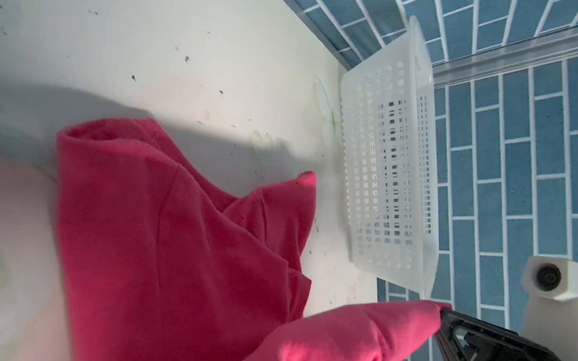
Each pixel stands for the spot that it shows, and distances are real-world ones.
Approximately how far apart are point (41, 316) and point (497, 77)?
0.686 meters

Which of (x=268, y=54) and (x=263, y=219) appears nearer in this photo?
(x=263, y=219)

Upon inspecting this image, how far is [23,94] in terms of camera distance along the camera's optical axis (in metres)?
0.120

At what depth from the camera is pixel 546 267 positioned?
23.6cm

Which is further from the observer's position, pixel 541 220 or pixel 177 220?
pixel 541 220

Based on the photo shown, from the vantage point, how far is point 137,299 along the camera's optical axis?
139 millimetres

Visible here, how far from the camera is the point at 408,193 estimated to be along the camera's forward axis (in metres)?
0.389

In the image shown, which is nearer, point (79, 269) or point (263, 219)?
point (79, 269)

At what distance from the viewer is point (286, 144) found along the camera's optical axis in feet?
1.033

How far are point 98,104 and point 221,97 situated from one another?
9.7 cm

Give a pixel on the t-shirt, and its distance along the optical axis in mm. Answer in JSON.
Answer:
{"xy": [159, 246], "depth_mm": 151}

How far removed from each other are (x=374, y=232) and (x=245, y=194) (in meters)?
0.249

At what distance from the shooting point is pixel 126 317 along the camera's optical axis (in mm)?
135

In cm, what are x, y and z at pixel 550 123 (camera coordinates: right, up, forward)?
(43.2, 8.5, 52.2)

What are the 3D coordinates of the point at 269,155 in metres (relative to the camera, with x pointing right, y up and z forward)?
(-0.021, 0.021, 0.285)

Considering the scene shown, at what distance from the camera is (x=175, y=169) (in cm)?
15.6

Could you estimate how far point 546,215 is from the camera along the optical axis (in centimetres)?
51.9

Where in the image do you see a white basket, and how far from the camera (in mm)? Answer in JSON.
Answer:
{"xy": [385, 165], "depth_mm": 412}

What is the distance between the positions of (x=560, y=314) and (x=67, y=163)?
0.330 meters
